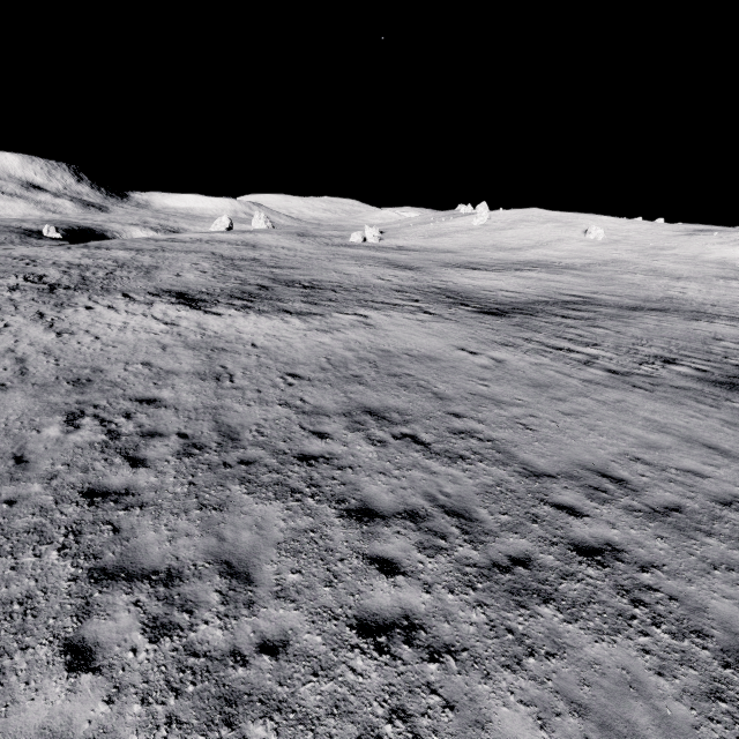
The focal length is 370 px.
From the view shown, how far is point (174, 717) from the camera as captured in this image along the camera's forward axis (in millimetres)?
4074

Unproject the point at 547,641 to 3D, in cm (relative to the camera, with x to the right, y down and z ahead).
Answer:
(245, 374, 508)

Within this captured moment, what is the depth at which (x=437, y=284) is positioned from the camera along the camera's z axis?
116 ft

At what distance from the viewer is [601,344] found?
758 inches

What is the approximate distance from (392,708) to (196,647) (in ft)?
8.36

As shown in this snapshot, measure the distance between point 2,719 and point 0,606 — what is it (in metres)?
1.65

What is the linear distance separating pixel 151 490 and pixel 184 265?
3515 cm

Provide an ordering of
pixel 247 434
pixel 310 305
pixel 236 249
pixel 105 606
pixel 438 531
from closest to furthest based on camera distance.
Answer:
1. pixel 105 606
2. pixel 438 531
3. pixel 247 434
4. pixel 310 305
5. pixel 236 249

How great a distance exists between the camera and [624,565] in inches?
250

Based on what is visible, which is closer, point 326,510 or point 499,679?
point 499,679

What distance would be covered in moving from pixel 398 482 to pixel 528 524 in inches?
104

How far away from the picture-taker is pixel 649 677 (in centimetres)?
474

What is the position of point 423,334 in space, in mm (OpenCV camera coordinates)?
(2763, -1812, 19016)

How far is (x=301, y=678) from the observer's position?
4.50m

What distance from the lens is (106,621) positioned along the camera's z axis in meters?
4.96

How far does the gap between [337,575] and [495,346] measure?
1427cm

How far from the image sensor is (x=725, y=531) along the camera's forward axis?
723 cm

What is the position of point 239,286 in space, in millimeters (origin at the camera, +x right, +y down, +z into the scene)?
(-9893, -6288, 28141)

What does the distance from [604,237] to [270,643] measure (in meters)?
81.0

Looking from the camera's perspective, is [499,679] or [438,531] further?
[438,531]

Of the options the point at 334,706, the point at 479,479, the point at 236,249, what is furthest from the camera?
the point at 236,249

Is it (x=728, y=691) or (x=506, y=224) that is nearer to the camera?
(x=728, y=691)

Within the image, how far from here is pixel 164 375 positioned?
12.4 metres
